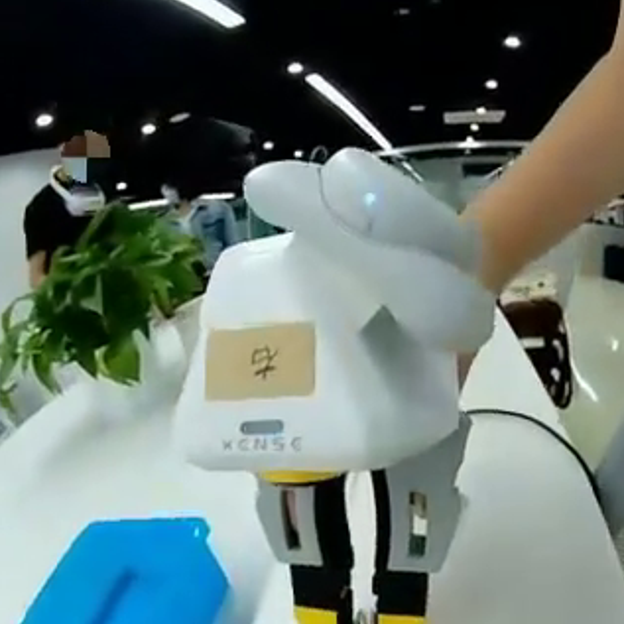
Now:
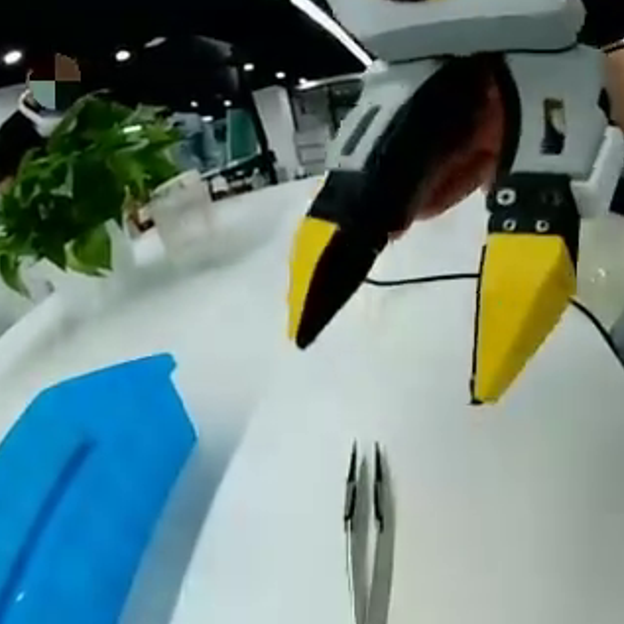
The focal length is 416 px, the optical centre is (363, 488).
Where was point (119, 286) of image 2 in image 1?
[146, 396]
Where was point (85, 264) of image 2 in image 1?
[115, 374]
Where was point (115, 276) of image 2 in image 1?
[143, 387]
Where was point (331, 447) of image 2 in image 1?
hidden
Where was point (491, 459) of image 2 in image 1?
[470, 619]
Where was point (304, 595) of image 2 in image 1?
out of view
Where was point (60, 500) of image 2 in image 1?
[107, 623]
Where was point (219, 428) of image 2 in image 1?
[246, 575]
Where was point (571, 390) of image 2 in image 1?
[549, 544]
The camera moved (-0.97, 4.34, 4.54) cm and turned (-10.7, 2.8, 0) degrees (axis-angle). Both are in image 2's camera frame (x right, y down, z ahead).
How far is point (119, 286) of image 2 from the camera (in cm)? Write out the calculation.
In image 1: (146, 396)
Lens distortion: too large to triangulate
Depth ≈ 50.7 cm
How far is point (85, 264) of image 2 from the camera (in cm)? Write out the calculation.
In image 1: (115, 374)
Lens distortion: too large to triangulate
Depth ≈ 39.3 cm
